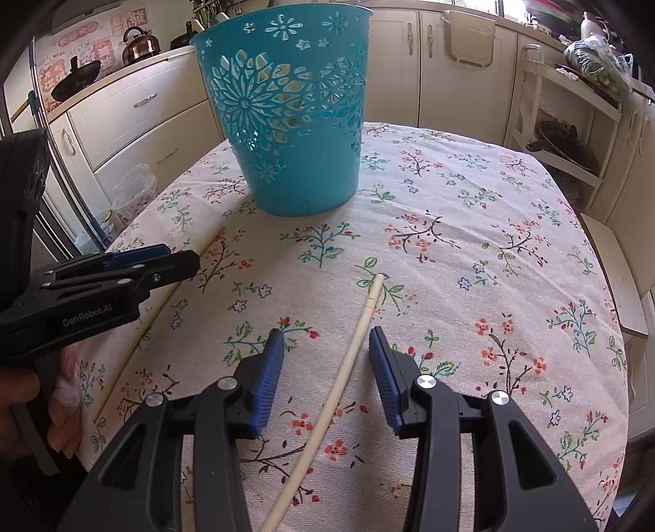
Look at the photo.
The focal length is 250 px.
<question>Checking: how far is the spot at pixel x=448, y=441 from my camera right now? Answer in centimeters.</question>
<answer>The depth is 5.0 cm.</answer>
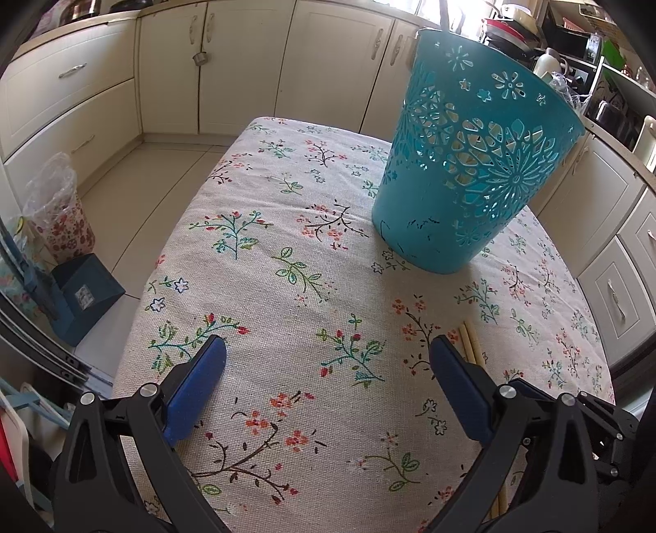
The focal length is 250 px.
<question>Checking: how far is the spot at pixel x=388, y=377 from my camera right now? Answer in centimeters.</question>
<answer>The depth is 12.6 cm.</answer>
